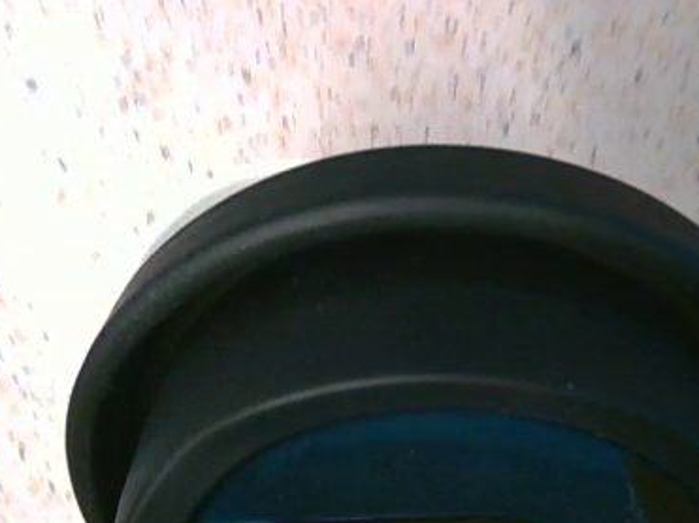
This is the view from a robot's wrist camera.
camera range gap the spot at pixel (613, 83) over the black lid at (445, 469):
20.5 cm
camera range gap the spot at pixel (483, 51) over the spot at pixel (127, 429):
18.4 cm
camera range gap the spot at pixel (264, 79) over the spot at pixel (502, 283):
20.6 cm
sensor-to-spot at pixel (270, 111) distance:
27.1 cm
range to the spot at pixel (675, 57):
26.9 cm
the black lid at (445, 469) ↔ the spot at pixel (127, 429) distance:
3.9 cm
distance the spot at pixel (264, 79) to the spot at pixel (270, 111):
1.1 cm
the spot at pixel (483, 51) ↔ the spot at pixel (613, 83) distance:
5.0 cm
